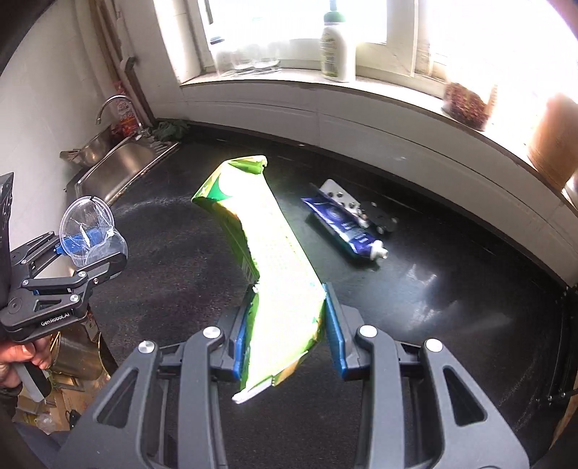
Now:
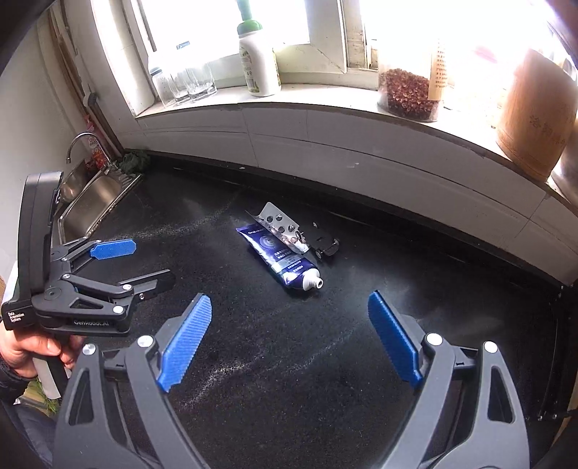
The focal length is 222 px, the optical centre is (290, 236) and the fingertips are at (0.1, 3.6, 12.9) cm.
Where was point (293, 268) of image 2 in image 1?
[360, 239]
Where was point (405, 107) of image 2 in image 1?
[466, 116]
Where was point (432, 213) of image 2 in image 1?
[472, 207]
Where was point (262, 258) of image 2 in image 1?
[328, 228]
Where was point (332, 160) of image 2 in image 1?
[396, 149]
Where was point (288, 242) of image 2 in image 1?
[353, 216]
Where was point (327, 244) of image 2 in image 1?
[387, 222]
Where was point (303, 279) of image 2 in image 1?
[371, 249]
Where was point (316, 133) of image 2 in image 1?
[386, 123]
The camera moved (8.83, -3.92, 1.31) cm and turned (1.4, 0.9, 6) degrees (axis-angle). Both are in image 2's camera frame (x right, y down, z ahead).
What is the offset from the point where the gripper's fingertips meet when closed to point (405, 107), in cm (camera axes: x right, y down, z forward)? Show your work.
Match in image 1: (466, 116)
Lens distortion: too large to triangulate
Depth ~ 18.4 cm
Right of the camera ~ 12.2 cm
Down from the camera ~ -13.8 cm
Offset = (right, down, depth) - fingertips = (12.2, -13.8, 18.4) - (0.1, 3.6, 12.9) = (12.1, -17.4, 5.5) cm
Is that point where the fingertips would close? no
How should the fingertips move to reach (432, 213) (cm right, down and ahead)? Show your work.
Match in image 1: (472, 207)
Lens distortion: too large to triangulate
Depth ~ 26.3 cm
Right of the camera ~ 19.7 cm
Down from the camera ~ -3.2 cm
Offset = (right, down, depth) - fingertips = (19.7, -3.2, 26.3) - (0.1, 3.6, 12.9) = (19.6, -6.8, 13.4) cm
Is that point where the fingertips would close? no
